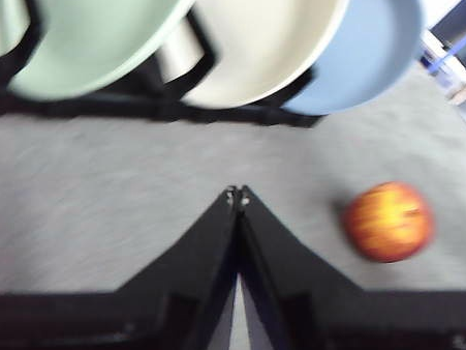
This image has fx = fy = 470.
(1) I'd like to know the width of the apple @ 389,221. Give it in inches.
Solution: 3.1 in
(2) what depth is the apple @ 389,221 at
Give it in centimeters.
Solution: 42.3 cm
